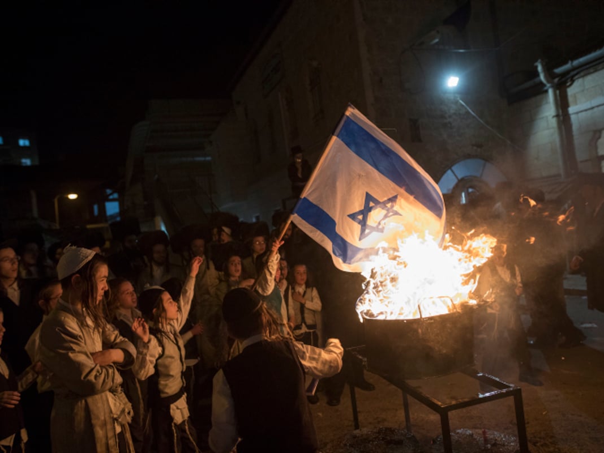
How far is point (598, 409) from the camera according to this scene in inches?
196

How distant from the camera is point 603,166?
11.9 metres

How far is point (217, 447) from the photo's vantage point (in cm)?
273

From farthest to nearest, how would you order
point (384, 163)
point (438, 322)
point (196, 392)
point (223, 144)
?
point (223, 144) → point (196, 392) → point (384, 163) → point (438, 322)

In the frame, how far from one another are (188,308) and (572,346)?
625 cm

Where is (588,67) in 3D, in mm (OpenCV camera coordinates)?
(7425, -4117, 11470)

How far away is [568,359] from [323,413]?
3.93 m

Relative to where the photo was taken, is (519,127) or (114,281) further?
(519,127)

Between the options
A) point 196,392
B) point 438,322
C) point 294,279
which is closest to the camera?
point 438,322

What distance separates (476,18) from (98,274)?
1322 centimetres

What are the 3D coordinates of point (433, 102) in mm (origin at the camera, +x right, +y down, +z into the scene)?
(3664, -3451, 12352)

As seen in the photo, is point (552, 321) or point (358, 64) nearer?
point (552, 321)

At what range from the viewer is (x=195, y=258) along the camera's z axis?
15.7ft

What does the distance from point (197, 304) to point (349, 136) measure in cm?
324

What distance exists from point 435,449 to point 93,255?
3749 mm

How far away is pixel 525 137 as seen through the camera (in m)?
13.2

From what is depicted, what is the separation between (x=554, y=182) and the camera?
12.4 m

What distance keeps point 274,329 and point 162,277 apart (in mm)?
4337

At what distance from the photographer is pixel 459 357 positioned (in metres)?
3.63

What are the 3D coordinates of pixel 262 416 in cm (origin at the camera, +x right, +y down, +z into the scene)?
(-23, 114, 266)

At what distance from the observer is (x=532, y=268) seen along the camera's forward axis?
718 centimetres

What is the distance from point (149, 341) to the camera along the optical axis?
12.4 feet

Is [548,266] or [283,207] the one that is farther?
[283,207]
